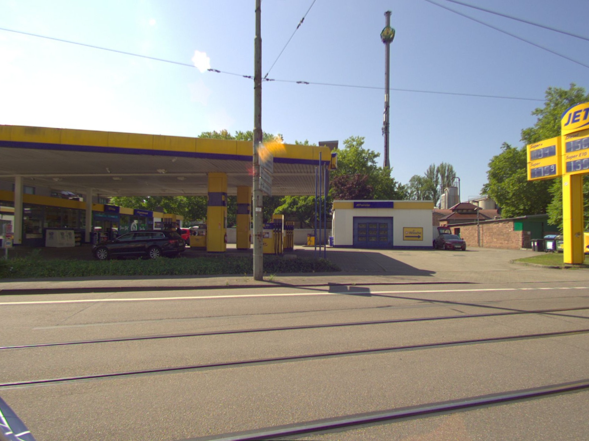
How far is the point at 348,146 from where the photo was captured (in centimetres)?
6002

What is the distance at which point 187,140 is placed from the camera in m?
16.1

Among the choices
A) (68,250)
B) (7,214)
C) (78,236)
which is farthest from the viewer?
(78,236)

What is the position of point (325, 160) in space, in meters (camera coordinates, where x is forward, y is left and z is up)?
(17.54, -1.47, 2.78)

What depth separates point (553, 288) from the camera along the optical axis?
1041 cm

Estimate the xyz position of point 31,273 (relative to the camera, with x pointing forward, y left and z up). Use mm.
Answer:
(12239, 8924, -1739)

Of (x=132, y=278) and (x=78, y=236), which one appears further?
(x=78, y=236)

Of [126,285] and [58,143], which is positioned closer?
[126,285]

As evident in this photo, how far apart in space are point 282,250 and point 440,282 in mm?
9908

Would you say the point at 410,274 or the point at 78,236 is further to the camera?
the point at 78,236

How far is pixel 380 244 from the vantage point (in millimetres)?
35271

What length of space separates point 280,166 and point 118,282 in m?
10.4

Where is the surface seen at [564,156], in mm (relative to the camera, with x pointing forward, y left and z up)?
(19438, -14006, 3224)

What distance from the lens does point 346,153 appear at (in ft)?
192

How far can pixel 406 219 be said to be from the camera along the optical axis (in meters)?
35.0

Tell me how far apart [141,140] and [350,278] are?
10387mm

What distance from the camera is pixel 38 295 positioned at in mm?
8941

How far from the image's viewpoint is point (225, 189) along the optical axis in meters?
21.0

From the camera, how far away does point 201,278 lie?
12.0 meters

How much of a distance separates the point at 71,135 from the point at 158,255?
19.8ft

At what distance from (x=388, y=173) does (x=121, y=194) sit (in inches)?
1608

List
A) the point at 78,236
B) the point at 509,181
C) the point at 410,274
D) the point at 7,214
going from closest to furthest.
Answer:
the point at 410,274
the point at 7,214
the point at 78,236
the point at 509,181

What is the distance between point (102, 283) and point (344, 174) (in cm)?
4868
